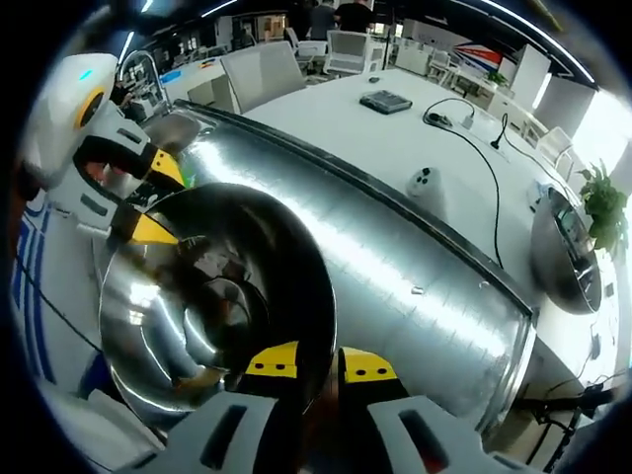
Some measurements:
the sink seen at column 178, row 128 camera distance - 40 cm
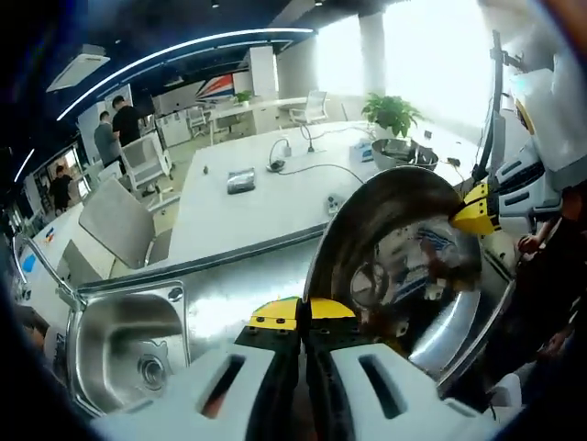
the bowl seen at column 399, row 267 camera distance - 14 cm
